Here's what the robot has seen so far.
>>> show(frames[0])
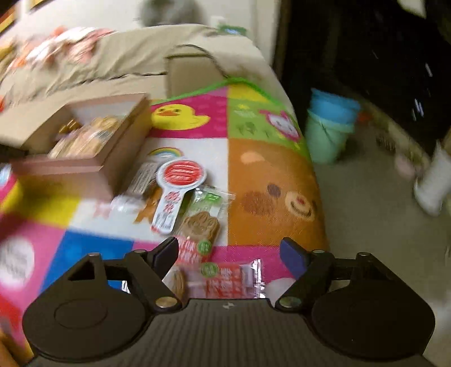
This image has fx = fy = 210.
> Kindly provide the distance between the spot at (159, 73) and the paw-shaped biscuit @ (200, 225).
101.7 cm
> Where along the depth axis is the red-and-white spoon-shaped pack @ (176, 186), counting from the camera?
23.8 cm
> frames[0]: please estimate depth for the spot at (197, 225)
20.7 cm
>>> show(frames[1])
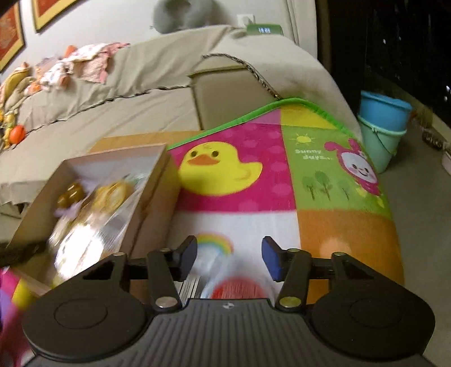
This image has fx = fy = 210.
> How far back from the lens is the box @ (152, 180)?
19.8 cm
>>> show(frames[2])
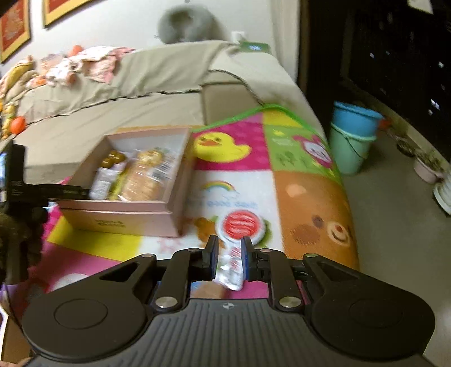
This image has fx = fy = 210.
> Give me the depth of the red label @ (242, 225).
27.2 cm
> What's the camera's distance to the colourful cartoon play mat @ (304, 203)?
31.5 cm
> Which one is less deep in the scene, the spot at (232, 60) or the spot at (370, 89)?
The spot at (232, 60)
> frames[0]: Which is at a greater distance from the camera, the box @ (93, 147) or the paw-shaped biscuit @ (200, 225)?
The box
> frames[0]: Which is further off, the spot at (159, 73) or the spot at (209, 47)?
The spot at (159, 73)
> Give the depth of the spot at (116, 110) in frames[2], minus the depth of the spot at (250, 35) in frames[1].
17.5 cm
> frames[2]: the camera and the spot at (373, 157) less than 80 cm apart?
No
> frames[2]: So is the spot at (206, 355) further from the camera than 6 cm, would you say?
No
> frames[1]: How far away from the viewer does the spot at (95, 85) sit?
88.9 cm
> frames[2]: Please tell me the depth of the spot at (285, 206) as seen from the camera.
31.3 cm
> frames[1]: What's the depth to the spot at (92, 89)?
90.2 cm
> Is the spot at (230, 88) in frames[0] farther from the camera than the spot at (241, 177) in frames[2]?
Yes
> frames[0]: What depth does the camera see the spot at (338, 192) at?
109.6 cm
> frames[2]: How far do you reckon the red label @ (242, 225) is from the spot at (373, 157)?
163.8 cm
